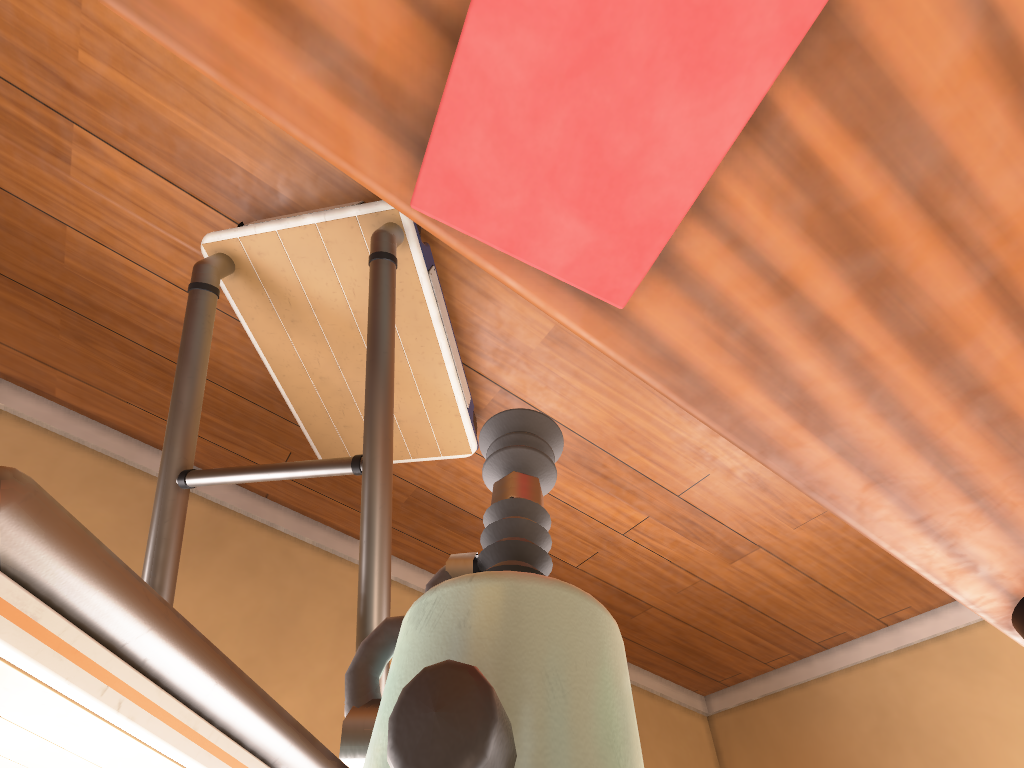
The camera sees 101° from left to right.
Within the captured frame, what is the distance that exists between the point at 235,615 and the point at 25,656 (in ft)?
4.66

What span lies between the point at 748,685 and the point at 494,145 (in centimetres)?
283.2

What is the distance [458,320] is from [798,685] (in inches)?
92.85

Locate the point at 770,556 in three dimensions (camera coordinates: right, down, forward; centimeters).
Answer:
(100.1, 66.8, 163.1)

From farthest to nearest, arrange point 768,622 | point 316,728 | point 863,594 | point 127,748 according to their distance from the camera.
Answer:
point 768,622
point 863,594
point 316,728
point 127,748

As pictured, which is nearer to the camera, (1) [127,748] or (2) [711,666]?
(1) [127,748]

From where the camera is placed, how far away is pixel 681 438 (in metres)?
1.35

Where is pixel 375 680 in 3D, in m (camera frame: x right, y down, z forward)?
(-0.024, 0.053, 0.075)

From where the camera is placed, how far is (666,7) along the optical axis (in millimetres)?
208

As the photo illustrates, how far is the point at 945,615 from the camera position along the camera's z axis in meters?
1.70

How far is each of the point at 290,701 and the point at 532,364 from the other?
1293 millimetres

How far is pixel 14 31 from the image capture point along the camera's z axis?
0.89 m

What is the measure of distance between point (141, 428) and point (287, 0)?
177.3 centimetres

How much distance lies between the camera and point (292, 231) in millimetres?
932

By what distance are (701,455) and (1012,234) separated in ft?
3.87

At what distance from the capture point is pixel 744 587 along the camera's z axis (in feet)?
5.74

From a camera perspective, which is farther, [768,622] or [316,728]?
[768,622]

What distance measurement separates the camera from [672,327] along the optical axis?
338mm

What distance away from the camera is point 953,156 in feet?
0.86

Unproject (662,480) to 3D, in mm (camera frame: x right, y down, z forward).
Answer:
(519, 333, 1453)

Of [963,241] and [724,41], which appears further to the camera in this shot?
[963,241]

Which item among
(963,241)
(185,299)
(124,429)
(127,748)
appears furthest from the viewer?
(124,429)

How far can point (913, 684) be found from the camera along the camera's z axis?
1.69 metres
